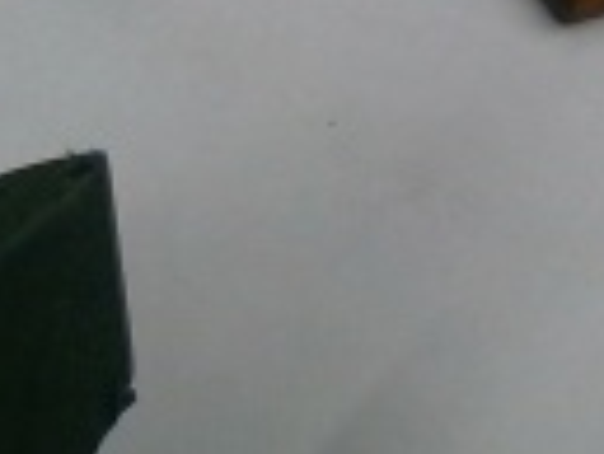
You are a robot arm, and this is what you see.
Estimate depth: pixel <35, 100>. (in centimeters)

~16.4cm

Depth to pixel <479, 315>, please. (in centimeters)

~14.1cm

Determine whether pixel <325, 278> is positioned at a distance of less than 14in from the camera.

yep

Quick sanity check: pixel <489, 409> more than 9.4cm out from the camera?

yep

